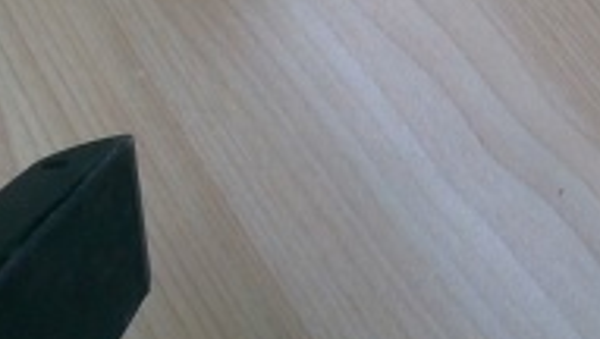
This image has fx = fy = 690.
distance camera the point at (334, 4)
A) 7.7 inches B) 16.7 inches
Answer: A)
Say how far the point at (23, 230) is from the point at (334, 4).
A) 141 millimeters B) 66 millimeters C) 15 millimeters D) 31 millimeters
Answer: A)
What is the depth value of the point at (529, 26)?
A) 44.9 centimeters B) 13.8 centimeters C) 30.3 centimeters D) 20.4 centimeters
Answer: D)
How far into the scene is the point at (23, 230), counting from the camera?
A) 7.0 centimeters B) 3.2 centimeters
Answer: A)
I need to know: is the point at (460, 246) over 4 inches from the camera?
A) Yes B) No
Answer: A)
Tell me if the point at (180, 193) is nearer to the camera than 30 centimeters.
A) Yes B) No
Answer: A)
